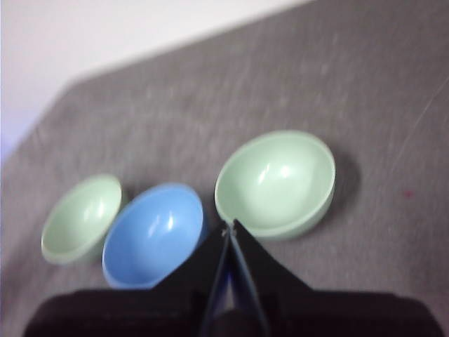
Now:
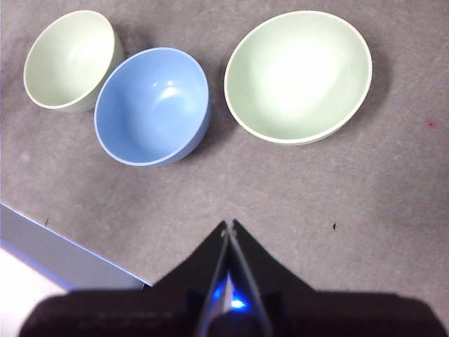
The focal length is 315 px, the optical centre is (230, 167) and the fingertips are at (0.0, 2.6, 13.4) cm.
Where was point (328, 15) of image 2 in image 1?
[290, 134]
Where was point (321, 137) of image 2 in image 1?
[310, 221]
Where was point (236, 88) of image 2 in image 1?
[226, 201]
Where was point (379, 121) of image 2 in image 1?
[362, 203]
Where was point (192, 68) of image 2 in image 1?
[189, 199]
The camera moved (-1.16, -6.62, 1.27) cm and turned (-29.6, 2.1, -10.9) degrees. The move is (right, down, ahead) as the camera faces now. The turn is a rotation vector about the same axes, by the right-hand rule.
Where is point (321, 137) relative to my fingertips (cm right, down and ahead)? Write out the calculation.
Match in image 1: (310, 221)
Lens distortion: small
Without the rotation = (310, 221) rotated by (29.6, -2.1, 10.9) degrees = (304, 68)
Parallax in y = 68 - 137 = -69 px
Pixels from centre = 68 - 167 = -99 px
Depth = (focal length * move down - pixels from centre * move ahead) / parallax = (315 * (-6.62) - (-99) * 1.27) / (-69) = (-2085.3 - (-125.73)) / (-69) = -1959.57 / (-69) = 28.4 cm
Right of the camera = (x - centre x) * depth / focal length = (321 - 230) * 28.4 / 315 = 8.2 cm
Down from the camera = (y - centre y) * depth / focal length = (137 - 167) * 28.4 / 315 = -2.7 cm
Offset = (right, down, depth) - fingertips = (8.2, -2.7, 28.4) - (0.0, 2.6, 13.4) = (8.2, -5.3, 15.0) cm
Is that point where the fingertips would close? no
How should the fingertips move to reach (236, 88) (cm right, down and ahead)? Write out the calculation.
Match in image 1: (226, 201)
Lens distortion: small
Without the rotation = (226, 201) rotated by (29.6, -2.1, 10.9) degrees = (223, 29)
Parallax in y = 29 - 88 = -59 px
Pixels from centre = 29 - 167 = -138 px
Depth = (focal length * move down - pixels from centre * move ahead) / parallax = (315 * (-6.62) - (-138) * 1.27) / (-59) = (-2085.3 - (-175.26)) / (-59) = -1910.04 / (-59) = 32.4 cm
Right of the camera = (x - centre x) * depth / focal length = (236 - 230) * 32.4 / 315 = 0.6 cm
Down from the camera = (y - centre y) * depth / focal length = (88 - 167) * 32.4 / 315 = -8.1 cm
Offset = (right, down, depth) - fingertips = (0.6, -8.1, 32.4) - (0.0, 2.6, 13.4) = (0.6, -10.7, 19.0) cm
Is that point where the fingertips would close? no
